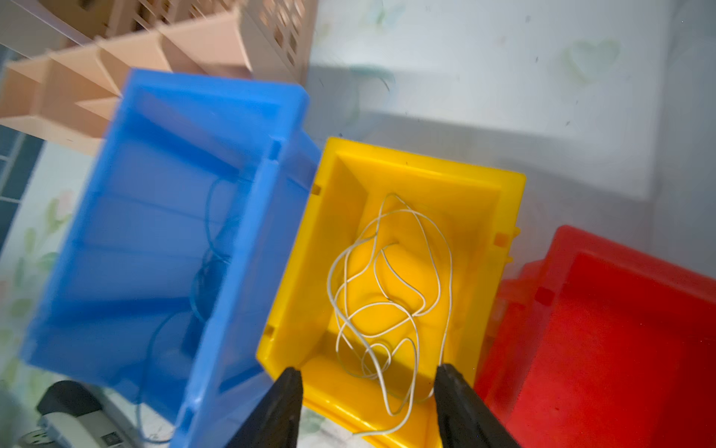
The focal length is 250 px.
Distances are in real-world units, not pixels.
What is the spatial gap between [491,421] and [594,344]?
0.162 metres

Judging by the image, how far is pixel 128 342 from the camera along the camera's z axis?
218mm

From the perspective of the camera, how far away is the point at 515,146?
0.211 m

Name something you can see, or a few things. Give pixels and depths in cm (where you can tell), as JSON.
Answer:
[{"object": "white cables", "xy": [387, 302]}, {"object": "red bin", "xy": [619, 350], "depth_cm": 16.8}]

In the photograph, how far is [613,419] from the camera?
0.163 m

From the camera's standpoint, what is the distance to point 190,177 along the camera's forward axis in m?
0.231

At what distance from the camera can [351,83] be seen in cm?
26.5

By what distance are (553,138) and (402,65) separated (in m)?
0.151

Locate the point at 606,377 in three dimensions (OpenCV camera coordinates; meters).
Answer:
(0.164, 0.091, 0.168)

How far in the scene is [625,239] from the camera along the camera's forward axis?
0.180 metres

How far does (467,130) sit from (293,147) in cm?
16.2

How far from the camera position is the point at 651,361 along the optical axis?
162 mm

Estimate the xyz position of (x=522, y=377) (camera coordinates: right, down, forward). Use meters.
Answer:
(0.075, 0.063, 0.118)

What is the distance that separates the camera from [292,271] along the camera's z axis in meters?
0.158

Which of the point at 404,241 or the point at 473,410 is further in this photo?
the point at 404,241

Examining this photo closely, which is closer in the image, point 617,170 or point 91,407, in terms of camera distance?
point 617,170

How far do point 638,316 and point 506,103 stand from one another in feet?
0.567

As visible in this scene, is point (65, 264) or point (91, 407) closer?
point (65, 264)
